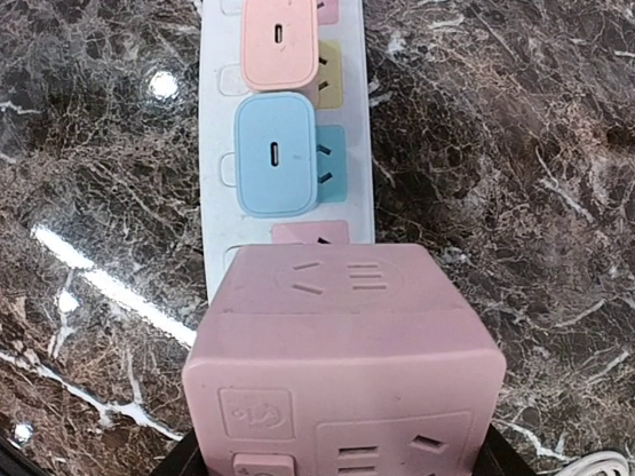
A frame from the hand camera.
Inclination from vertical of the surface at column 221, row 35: 87 deg
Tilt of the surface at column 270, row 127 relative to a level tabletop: 4 deg
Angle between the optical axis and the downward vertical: 5 deg
